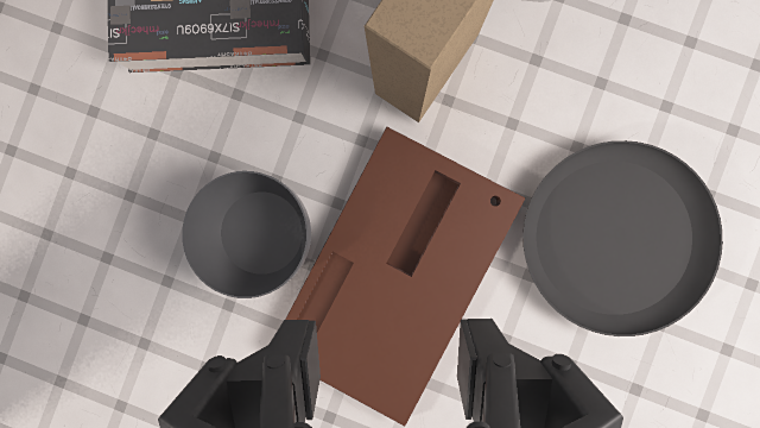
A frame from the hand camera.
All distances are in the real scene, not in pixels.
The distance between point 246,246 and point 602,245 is 257 millimetres.
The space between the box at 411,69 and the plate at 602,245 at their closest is 95 millimetres.
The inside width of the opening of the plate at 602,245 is 132 millimetres.
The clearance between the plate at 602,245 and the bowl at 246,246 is 146 millimetres.
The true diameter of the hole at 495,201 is 8 millimetres.
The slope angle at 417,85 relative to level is 90°.
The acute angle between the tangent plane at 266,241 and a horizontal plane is 0°.
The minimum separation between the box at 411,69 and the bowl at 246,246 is 91 millimetres.
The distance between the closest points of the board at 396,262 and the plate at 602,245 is 4 millimetres.
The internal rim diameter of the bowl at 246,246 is 81 millimetres.
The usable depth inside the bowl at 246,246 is 36 millimetres.
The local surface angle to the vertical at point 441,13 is 90°.
